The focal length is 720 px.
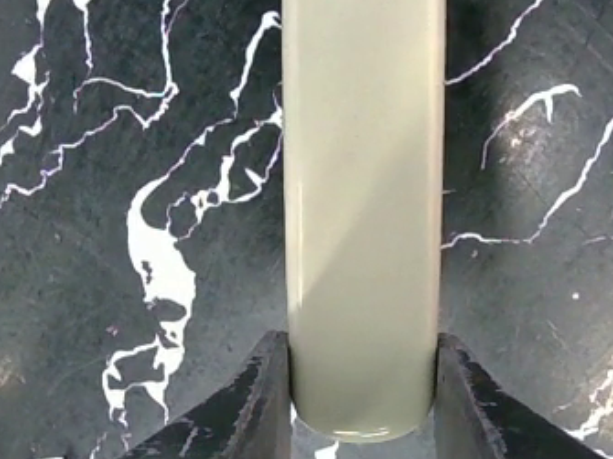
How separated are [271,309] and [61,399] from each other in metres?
0.068

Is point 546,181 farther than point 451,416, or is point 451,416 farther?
point 546,181

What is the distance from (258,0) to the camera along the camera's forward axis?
0.163m

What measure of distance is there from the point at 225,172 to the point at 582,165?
0.279 ft

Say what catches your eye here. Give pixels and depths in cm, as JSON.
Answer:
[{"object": "stapler", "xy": [365, 125], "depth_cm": 11.6}]

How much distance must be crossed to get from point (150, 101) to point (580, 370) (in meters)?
0.127

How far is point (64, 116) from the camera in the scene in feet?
0.586

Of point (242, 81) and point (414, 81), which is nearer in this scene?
point (414, 81)

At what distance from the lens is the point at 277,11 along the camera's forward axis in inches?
6.42

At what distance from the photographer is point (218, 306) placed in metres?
0.189

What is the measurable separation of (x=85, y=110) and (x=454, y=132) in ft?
0.288

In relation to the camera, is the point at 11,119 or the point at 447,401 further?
the point at 11,119

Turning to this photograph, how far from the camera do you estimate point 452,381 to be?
0.371 ft

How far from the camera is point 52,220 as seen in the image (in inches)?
7.41

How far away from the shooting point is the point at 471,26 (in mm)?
157

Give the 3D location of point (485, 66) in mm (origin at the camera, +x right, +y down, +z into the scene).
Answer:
(40, -37, 160)

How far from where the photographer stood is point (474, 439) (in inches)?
3.53

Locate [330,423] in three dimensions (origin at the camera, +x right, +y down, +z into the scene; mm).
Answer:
(4, 34, 125)
